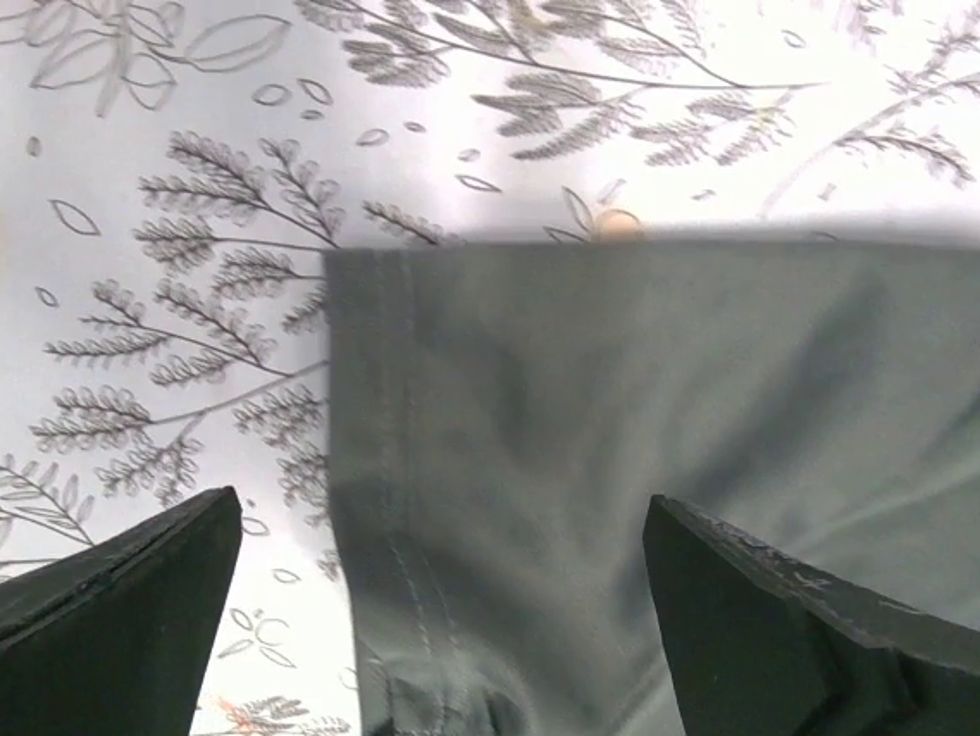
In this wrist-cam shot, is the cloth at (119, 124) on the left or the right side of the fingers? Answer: left
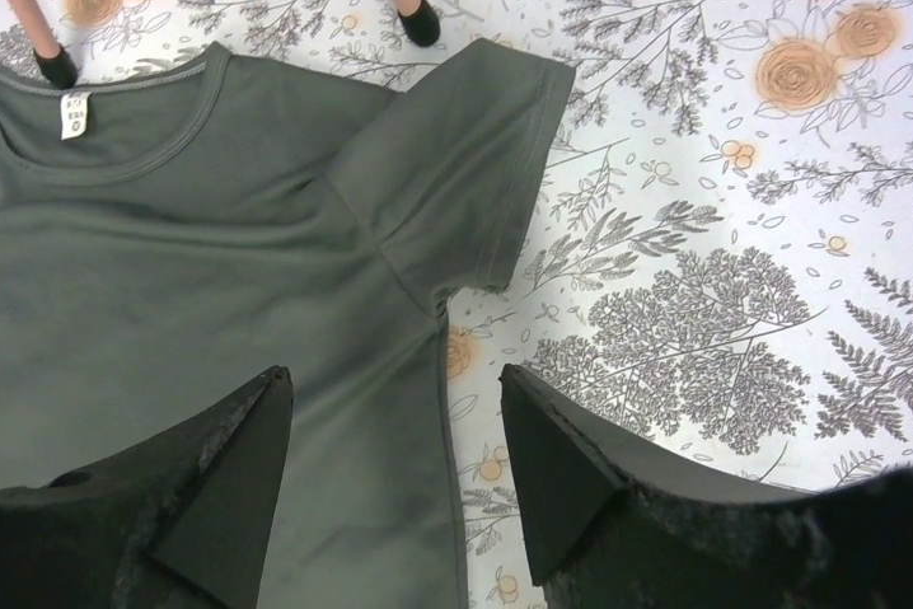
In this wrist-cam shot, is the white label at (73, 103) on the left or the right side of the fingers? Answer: left
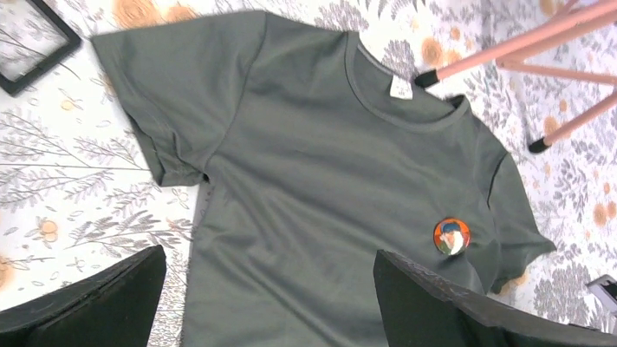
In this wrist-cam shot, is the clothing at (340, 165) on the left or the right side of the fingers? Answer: right
